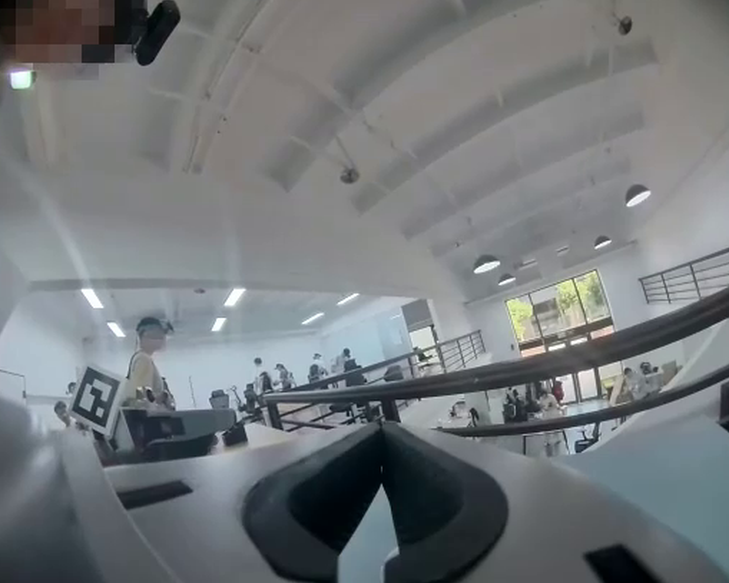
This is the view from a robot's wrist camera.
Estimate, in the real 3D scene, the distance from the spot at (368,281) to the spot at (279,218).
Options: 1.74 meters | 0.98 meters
1.74 meters
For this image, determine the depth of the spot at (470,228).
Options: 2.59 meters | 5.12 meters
5.12 meters
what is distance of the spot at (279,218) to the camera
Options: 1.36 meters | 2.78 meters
2.78 meters
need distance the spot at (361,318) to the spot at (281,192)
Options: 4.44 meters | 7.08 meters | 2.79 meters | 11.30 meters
4.44 meters
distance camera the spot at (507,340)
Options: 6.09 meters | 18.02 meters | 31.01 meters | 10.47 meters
6.09 meters
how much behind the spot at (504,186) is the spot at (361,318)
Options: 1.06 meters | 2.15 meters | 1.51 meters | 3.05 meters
3.05 meters
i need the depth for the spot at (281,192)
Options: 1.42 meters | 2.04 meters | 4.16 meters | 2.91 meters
2.91 meters
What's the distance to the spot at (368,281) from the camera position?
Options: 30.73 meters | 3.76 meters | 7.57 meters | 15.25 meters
3.76 meters
